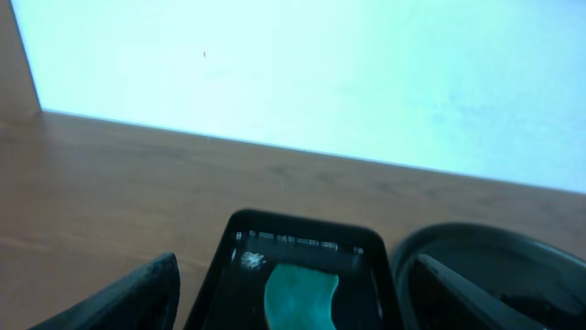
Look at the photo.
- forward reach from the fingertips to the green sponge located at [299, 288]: 138 mm.
